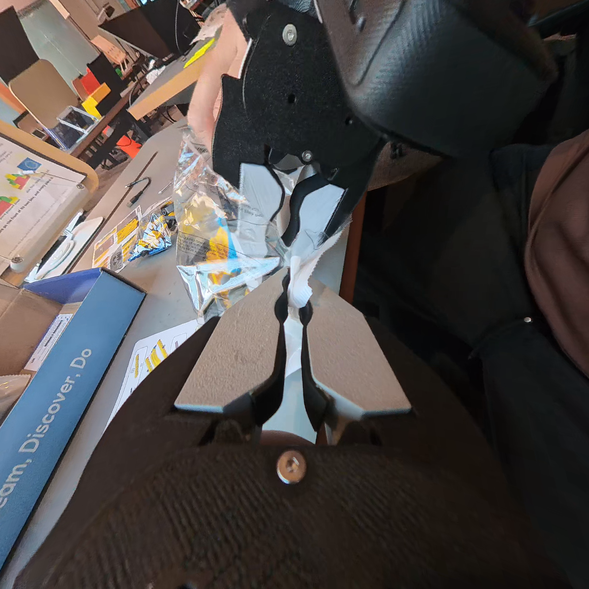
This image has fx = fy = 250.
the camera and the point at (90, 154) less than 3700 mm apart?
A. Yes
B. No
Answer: A.
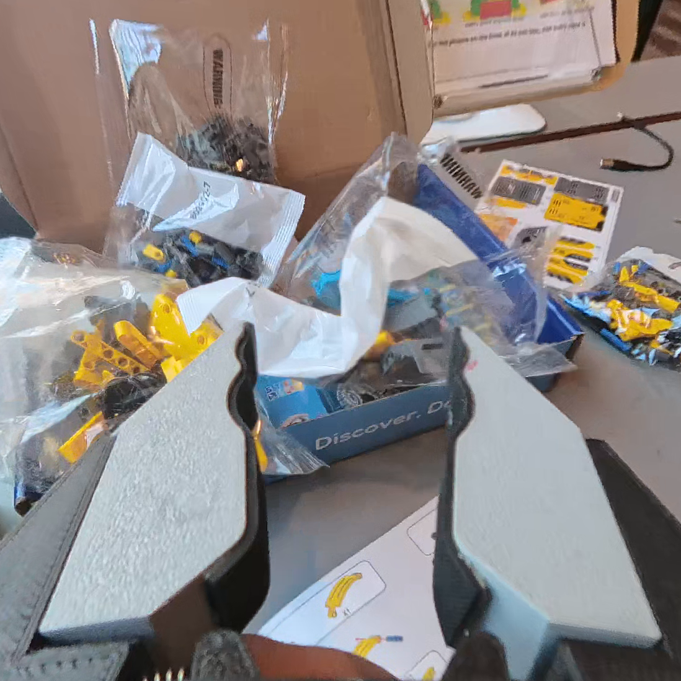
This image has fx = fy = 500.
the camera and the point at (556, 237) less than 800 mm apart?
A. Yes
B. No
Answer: A.
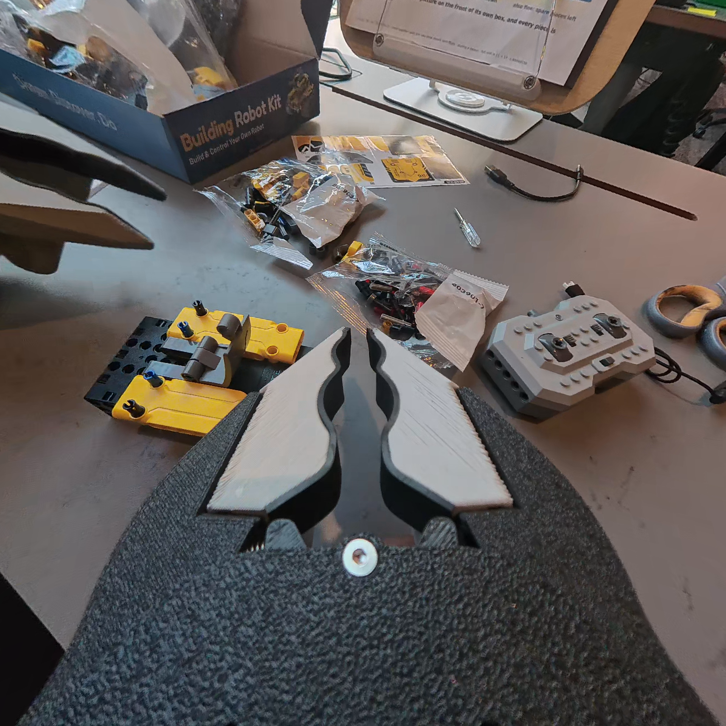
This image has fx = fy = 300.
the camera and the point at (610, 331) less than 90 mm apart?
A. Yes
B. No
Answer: B.
